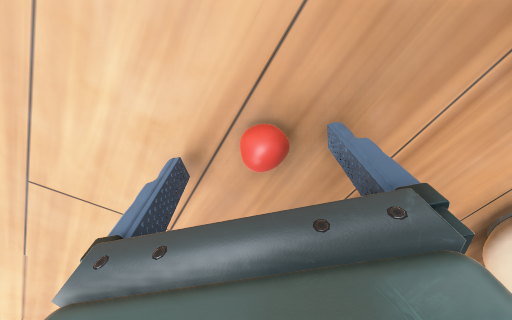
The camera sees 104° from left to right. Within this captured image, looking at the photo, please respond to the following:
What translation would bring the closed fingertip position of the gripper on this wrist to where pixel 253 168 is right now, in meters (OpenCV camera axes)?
(0.000, 0.012, -0.017)

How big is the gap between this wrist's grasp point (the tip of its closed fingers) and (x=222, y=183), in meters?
0.05

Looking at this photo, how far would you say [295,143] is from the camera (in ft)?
0.53

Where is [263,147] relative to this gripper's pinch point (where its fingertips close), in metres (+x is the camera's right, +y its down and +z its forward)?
(0.007, -0.002, -0.024)

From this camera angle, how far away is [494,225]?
0.709ft

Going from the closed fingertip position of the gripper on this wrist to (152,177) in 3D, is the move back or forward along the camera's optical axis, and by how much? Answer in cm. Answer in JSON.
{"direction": "forward", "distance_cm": 2.5}

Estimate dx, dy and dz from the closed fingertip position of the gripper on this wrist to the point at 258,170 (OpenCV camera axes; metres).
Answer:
(0.004, 0.013, -0.016)

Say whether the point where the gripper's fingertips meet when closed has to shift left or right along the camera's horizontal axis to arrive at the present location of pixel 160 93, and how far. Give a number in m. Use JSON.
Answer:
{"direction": "left", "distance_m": 0.065}

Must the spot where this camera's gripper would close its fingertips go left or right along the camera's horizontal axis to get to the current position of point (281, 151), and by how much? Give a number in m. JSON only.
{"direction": "right", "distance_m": 0.019}

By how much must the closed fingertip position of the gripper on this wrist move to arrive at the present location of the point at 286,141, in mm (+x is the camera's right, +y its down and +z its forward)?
(23, -7, -13)

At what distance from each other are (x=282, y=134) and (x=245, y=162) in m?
0.03

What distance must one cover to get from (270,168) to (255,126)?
31mm

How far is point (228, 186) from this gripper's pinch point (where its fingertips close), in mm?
50

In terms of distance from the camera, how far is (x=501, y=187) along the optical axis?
191 mm

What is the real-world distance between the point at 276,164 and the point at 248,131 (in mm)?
30

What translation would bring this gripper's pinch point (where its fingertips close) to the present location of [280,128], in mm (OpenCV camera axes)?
(21, -19, 3)

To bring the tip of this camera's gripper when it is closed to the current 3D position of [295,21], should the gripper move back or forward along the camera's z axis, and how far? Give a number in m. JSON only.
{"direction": "back", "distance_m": 0.033}

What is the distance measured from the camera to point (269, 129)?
135mm

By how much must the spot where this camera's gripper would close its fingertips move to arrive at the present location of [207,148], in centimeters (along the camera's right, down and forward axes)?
(-3.8, -0.3, 1.1)

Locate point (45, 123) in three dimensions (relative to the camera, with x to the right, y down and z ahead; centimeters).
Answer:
(-15.8, -2.7, 15.0)
